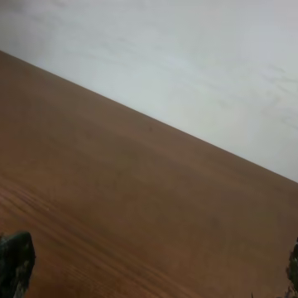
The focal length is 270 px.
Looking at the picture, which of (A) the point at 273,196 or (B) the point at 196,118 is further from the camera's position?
(B) the point at 196,118

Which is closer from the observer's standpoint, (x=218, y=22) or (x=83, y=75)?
(x=218, y=22)

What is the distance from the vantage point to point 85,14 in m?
0.64

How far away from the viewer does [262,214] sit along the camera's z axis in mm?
438

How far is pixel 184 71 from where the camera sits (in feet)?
1.96

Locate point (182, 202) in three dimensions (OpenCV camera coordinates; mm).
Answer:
(52, 82, 409)

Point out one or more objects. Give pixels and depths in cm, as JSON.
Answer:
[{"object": "pale wall", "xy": [235, 74], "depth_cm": 55.4}]

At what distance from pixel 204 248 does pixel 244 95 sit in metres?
0.35

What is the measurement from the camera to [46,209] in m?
0.33

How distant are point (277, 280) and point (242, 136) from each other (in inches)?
13.23

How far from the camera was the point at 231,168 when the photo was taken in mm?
552

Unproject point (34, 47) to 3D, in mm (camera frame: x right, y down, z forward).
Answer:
(-304, -270, 731)

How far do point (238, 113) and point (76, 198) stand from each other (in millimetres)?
395

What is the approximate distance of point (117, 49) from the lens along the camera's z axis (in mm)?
639

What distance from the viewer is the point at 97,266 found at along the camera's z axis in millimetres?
280

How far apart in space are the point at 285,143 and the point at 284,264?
0.29 meters

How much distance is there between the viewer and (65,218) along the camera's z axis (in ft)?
1.06

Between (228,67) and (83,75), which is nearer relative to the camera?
(228,67)
